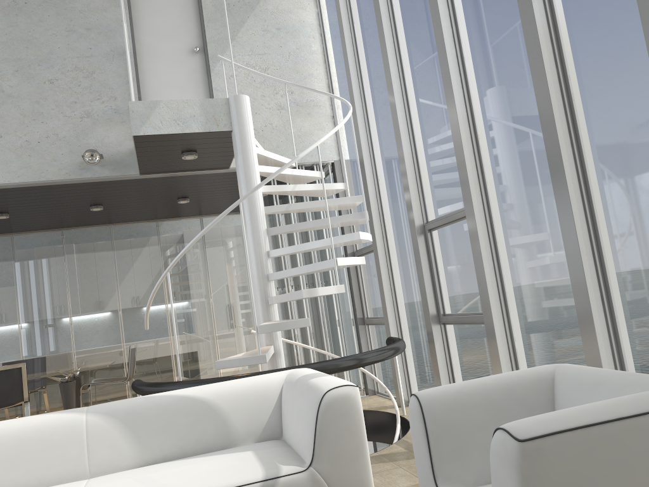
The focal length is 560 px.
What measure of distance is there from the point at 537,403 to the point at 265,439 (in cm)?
162

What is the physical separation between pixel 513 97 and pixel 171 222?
627 centimetres

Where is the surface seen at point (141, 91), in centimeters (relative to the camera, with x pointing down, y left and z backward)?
(-165, 199, -610)

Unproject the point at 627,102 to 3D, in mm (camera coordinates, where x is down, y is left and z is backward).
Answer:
(-662, -1423, -2637)

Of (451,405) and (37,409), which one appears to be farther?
(37,409)

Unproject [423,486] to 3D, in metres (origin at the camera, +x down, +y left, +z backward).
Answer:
(0.89, -0.36, -2.06)

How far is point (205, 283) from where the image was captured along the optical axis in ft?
28.4

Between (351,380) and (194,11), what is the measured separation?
4.60 metres

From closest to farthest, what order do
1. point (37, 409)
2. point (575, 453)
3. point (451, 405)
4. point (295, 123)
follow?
point (575, 453), point (451, 405), point (295, 123), point (37, 409)

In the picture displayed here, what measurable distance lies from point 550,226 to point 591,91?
780 mm

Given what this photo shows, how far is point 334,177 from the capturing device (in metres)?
6.57

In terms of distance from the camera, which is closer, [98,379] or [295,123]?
[295,123]

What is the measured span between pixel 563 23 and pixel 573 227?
1.08m

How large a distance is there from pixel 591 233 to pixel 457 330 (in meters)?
1.71

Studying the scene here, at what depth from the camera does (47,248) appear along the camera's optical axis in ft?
26.6

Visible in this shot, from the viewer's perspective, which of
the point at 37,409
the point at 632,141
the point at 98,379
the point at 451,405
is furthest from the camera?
the point at 37,409

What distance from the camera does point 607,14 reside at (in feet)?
8.84

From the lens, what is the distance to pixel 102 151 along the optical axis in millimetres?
5843

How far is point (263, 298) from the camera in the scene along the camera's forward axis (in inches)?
188

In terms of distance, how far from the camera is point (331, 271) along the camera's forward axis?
6.41m

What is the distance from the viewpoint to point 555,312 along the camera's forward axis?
3284 millimetres

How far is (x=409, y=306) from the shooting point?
5.24m

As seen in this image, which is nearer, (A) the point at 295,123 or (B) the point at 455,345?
(B) the point at 455,345
